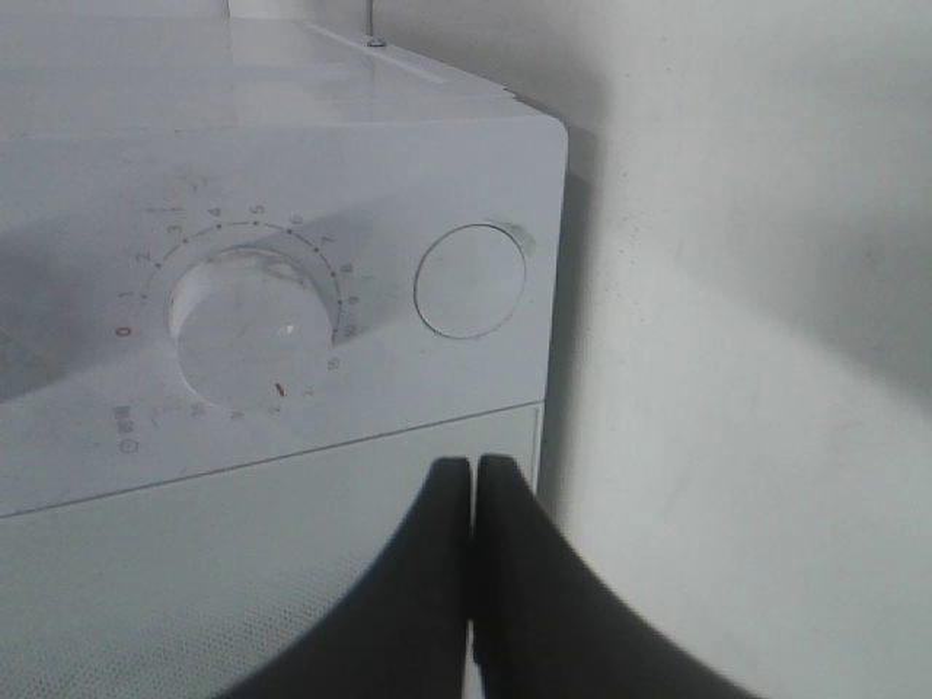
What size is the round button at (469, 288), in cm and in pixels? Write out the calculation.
Physical span ≈ 3.5 cm
Edge pixels: (469, 224), (469, 338)
Span in pixels = 338 − 224 = 114 px
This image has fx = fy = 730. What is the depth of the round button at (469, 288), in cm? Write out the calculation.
Depth = focal length × physical span ÷ span in pixels = 730 × 3.5 ÷ 114 = 22.4 cm
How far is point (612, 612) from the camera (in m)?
0.07
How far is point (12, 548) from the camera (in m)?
0.19
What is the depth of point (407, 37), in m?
0.36
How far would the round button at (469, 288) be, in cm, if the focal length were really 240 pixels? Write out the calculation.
Depth = focal length × physical span ÷ span in pixels = 240 × 3.5 ÷ 114 = 7.4 cm
